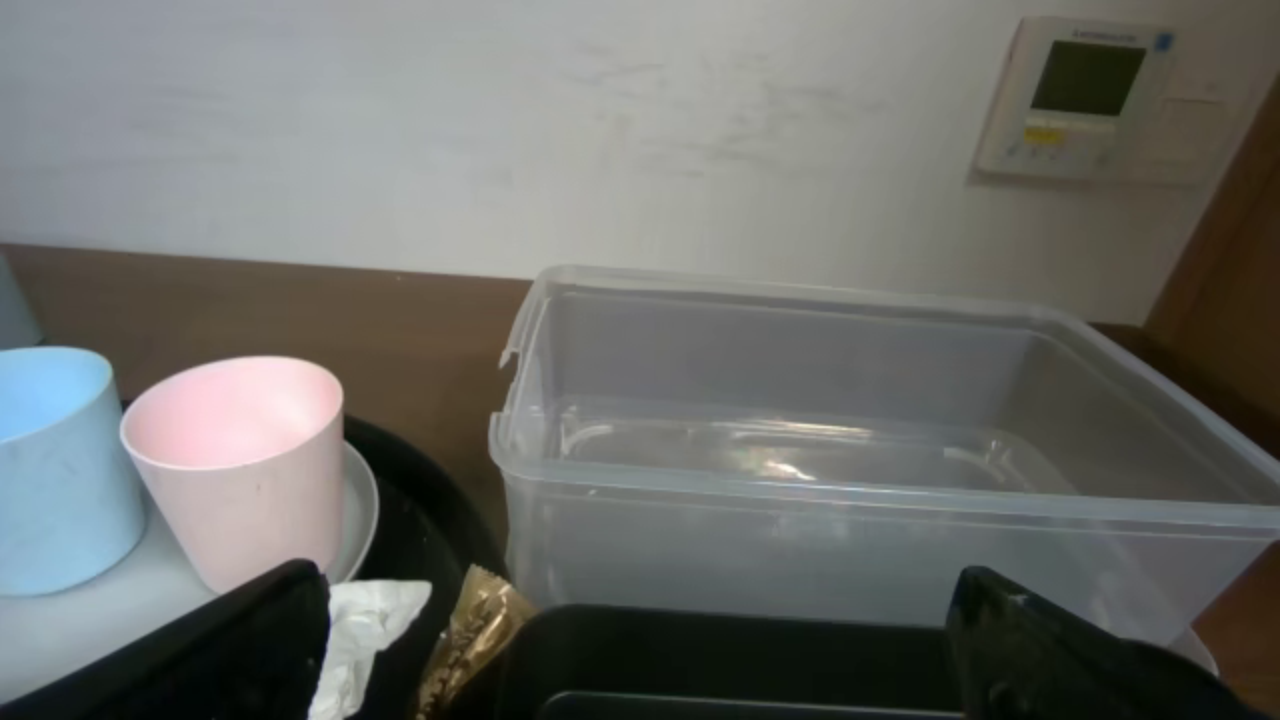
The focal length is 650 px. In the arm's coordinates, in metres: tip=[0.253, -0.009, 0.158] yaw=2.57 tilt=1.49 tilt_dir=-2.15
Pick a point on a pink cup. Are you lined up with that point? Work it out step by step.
Pink cup: pixel (233, 429)
Spot straight below the gripper: below the picture
Offset right in the picture ≈ -0.177 m
Offset up in the picture ≈ 0.177 m
Picture right, in the arm's axes = (cos(yaw), sin(yaw)) = (cos(2.57), sin(2.57)) = (-0.841, 0.541)
Picture up, in the arm's axes = (-sin(yaw), cos(yaw)) = (-0.541, -0.841)
Move = offset right × picture right + offset up × picture up = -0.177 × (-0.841, 0.541) + 0.177 × (-0.541, -0.841) = (0.053, -0.245) m
New position = tip + move = (0.253, -0.009) + (0.053, -0.245) = (0.306, -0.254) m
Distance to move = √(0.053² + (-0.245)²) = 0.251 m
Lined up (within 0.02 m)? 0.251 ≥ 0.02, so no
